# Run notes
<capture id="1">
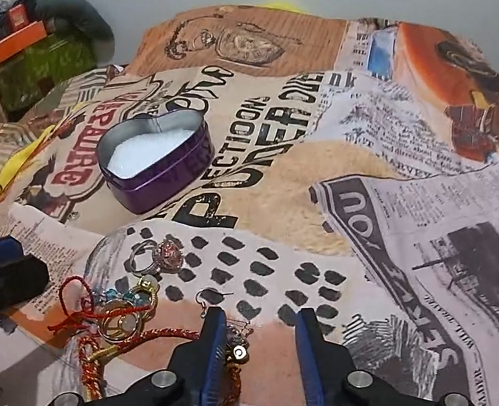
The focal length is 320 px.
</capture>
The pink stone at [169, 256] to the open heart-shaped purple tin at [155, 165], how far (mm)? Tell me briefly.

Best guess: 86 mm.

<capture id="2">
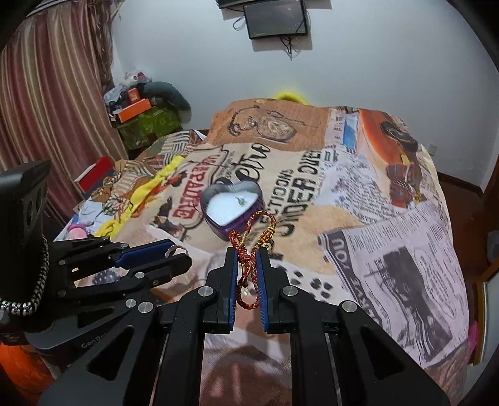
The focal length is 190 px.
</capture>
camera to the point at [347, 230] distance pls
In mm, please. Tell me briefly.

About 226 mm.

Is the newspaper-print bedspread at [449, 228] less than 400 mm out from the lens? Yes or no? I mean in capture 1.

Yes

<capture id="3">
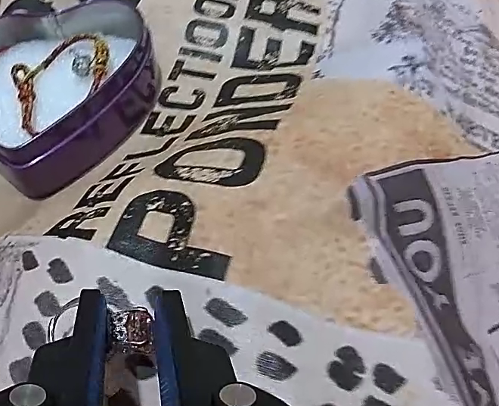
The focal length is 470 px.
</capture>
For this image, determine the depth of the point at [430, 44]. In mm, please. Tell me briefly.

It's roughly 229 mm from the lens.

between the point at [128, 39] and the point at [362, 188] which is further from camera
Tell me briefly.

That would be the point at [128, 39].

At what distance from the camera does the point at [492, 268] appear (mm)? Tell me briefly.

The depth is 176 mm.

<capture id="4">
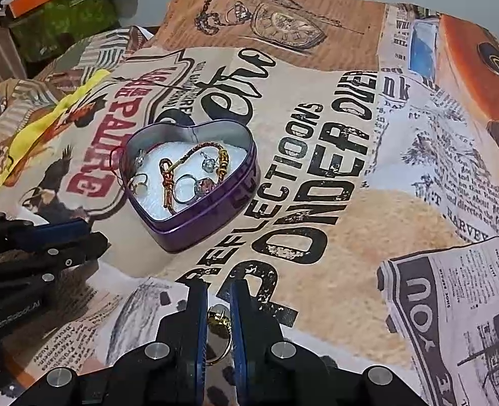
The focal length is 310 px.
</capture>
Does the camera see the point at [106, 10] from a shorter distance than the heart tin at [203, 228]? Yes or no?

No

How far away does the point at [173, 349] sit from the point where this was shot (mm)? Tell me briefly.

76 mm, roughly.

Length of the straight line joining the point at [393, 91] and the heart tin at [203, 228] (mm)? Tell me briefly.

roughly 262 mm

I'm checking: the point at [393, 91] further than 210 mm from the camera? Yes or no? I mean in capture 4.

Yes

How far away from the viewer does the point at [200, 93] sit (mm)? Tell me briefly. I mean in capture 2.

1434 mm or so.

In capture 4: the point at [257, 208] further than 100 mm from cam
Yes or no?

Yes

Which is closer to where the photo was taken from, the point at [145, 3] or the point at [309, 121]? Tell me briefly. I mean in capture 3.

The point at [309, 121] is closest.

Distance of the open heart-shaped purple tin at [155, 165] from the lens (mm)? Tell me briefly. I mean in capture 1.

That's 229 mm.

